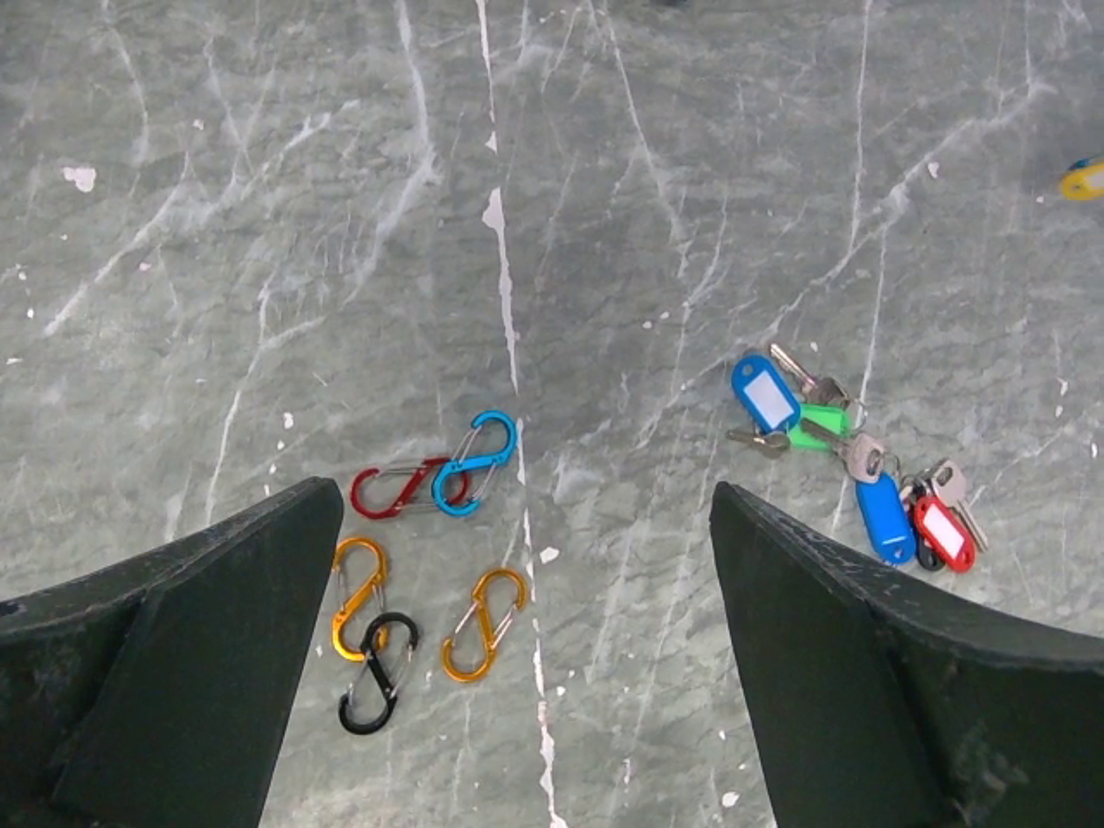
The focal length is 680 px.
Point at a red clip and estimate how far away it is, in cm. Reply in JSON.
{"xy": [420, 473], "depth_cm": 29.6}
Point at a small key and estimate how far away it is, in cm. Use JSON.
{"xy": [859, 452], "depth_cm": 34.9}
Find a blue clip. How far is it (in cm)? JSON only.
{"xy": [461, 464], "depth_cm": 29.6}
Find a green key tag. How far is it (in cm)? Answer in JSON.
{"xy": [834, 418], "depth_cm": 34.7}
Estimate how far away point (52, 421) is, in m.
0.270
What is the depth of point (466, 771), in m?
0.287
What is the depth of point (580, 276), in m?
0.331
